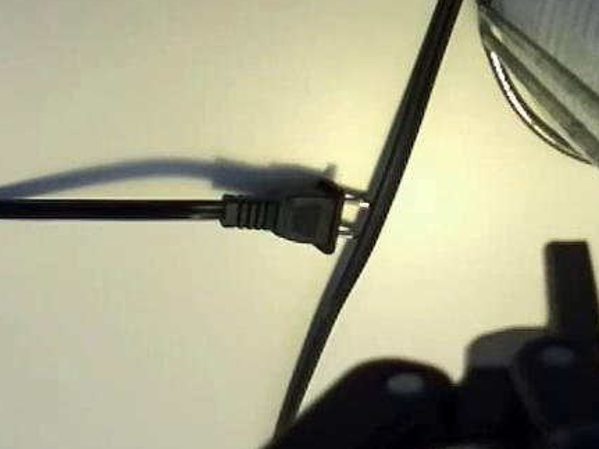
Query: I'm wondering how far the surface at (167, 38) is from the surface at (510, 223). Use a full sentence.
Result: The direct distance between the surface at (510, 223) and the surface at (167, 38) works out to 14.2 centimeters.
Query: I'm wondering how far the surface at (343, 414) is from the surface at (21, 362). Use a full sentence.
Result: The direct distance between the surface at (21, 362) and the surface at (343, 414) works out to 31.0 centimeters.
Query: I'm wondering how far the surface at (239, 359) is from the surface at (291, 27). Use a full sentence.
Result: The direct distance between the surface at (291, 27) and the surface at (239, 359) works out to 13.1 centimeters.
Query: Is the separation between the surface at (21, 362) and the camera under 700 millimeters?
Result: yes
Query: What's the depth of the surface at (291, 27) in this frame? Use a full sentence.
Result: Seen from the camera, the surface at (291, 27) lies at a depth of 35.9 centimeters.
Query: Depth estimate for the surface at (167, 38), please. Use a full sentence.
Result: The surface at (167, 38) has a depth from the camera of 36.0 centimeters.
